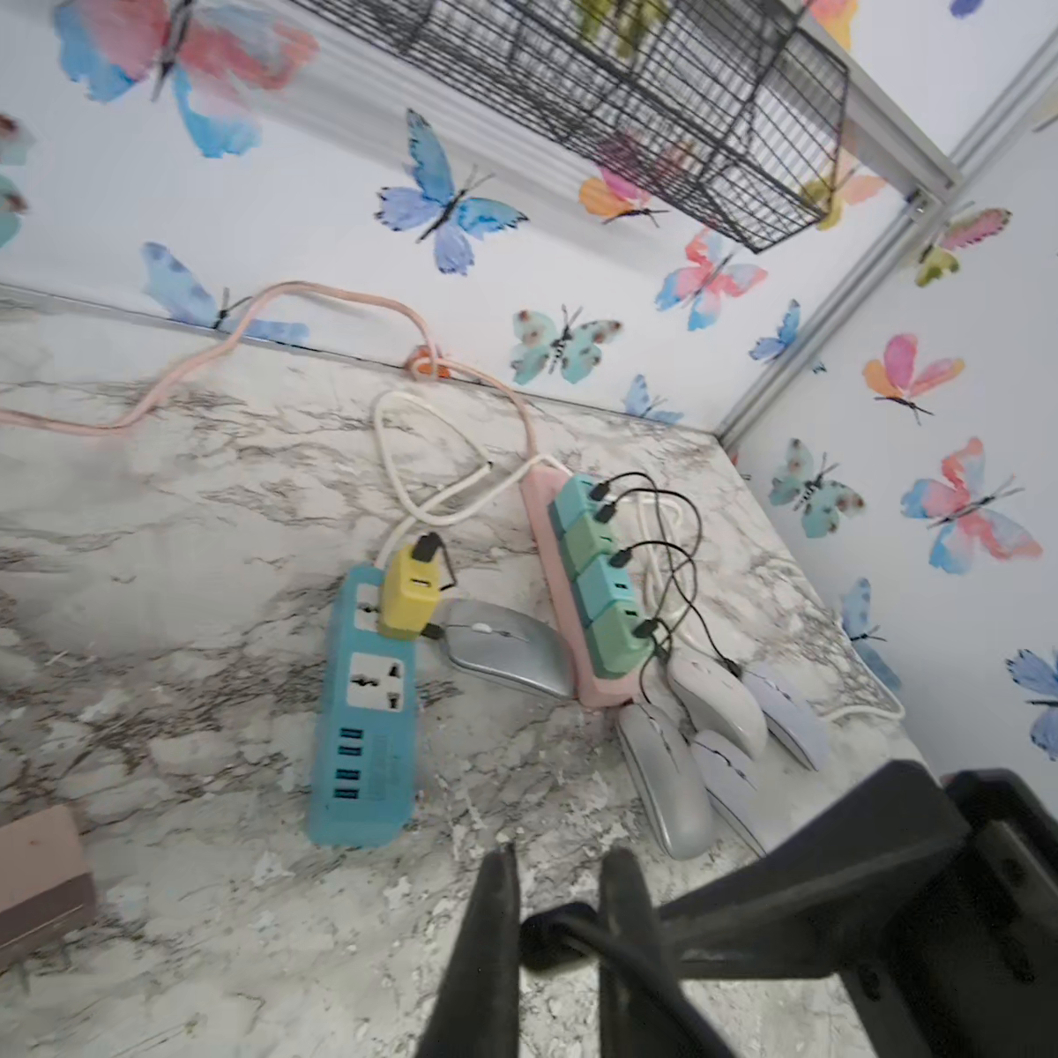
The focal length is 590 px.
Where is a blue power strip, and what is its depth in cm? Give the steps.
Pixel: (366, 725)
Opposite edges: (322, 703), (417, 712)
Apparent size = √((417 - 322)² + (712 - 703)²) = 95 px
Physical size ≈ 5.5 cm
Distance from the camera = focal length × physical size / apparent size = 590 × 5.5 / 95 = 34.2 cm
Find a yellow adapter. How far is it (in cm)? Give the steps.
Pixel: (413, 570)
Opposite edges: (407, 639), (414, 543)
Apparent size = √((414 - 407)² + (639 - 543)²) = 96 px
Physical size ≈ 5.8 cm
Distance from the camera = focal length × physical size / apparent size = 590 × 5.8 / 96 = 35.6 cm
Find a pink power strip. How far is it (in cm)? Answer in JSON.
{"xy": [600, 692], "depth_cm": 45.3}
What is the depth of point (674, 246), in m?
0.67
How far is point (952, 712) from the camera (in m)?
0.72
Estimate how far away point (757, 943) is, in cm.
13.1
